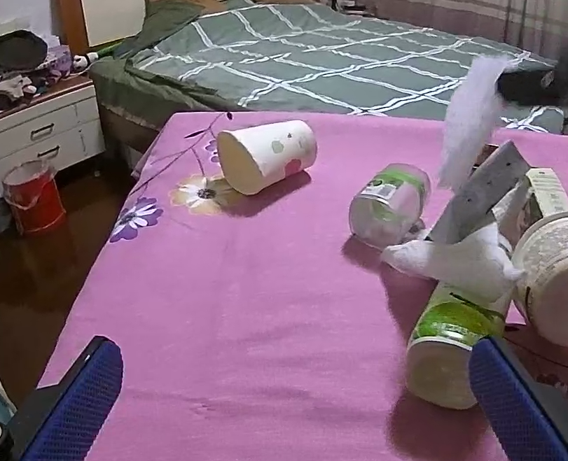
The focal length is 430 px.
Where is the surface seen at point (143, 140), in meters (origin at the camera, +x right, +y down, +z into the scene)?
(-0.574, -0.366, 1.666)

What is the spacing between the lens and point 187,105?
53.85 inches

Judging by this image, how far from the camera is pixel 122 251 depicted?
0.35 m

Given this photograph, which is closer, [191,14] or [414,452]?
[414,452]

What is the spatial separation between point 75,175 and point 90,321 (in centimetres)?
188.6

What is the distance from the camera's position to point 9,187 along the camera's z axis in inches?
59.12

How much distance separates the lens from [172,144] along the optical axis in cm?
50.7

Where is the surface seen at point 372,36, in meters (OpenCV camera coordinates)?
(0.469, -1.029, 2.084)

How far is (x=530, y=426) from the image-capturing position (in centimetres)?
7.3

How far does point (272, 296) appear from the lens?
314 mm

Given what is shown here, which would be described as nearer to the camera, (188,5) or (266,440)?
(266,440)

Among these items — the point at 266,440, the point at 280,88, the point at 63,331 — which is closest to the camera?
the point at 266,440

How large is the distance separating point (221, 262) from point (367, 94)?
3.371 feet

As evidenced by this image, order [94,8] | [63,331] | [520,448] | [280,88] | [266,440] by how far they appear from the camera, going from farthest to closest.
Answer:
[94,8]
[280,88]
[63,331]
[266,440]
[520,448]

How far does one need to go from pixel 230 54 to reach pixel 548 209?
1613 mm

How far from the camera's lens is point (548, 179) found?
31.2 cm

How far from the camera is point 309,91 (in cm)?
123.6

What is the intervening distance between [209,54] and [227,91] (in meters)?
0.50

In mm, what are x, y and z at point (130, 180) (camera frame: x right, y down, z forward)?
(-726, -234, 1942)

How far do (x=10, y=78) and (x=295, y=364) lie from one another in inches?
71.92

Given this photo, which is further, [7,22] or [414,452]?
[7,22]

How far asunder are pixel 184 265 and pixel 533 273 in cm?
25.8

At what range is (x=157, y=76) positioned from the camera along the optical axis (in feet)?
4.97
